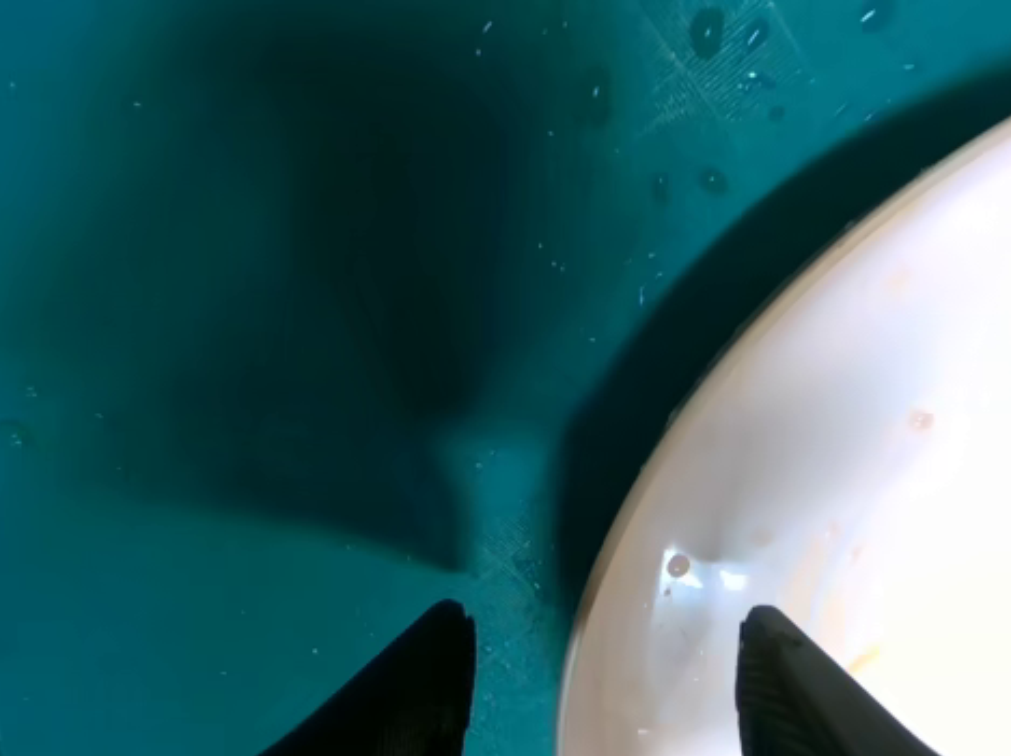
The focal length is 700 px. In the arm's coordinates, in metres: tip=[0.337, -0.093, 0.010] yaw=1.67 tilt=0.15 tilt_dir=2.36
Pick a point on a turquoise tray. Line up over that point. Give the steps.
Turquoise tray: at (238, 324)
Where the gripper would land: (595, 609)
Error right in the image ≈ -0.045 m
Error up in the image ≈ 0.042 m
Image right, in the arm's axes = (cos(yaw), sin(yaw)) = (cos(1.67), sin(1.67)) = (-0.099, 0.995)
Image up, in the arm's axes = (-sin(yaw), cos(yaw)) = (-0.995, -0.099)
Move = error right × image right + error up × image up = -0.045 × (-0.099, 0.995) + 0.042 × (-0.995, -0.099) = (-0.037, -0.049) m
New position = tip + move = (0.337, -0.093) + (-0.037, -0.049) = (0.300, -0.142) m
Length of the move = √((-0.037)² + (-0.049)²) = 0.061 m
Lined up already (within 0.02 m)? 0.061 ≥ 0.02, so no
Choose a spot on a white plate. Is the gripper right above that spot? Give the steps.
White plate: at (992, 431)
Where the gripper would land: (595, 609)
Error right in the image ≈ 0.058 m
Error up in the image ≈ 0.024 m
Image right, in the arm's axes = (cos(yaw), sin(yaw)) = (cos(1.67), sin(1.67)) = (-0.099, 0.995)
Image up, in the arm's axes = (-sin(yaw), cos(yaw)) = (-0.995, -0.099)
Move = error right × image right + error up × image up = 0.058 × (-0.099, 0.995) + 0.024 × (-0.995, -0.099) = (-0.030, 0.055) m
New position = tip + move = (0.337, -0.093) + (-0.030, 0.055) = (0.307, -0.038) m
Length of the move = √((-0.030)² + 0.055²) = 0.063 m
Lined up (within 0.02 m)? 0.063 ≥ 0.02, so no
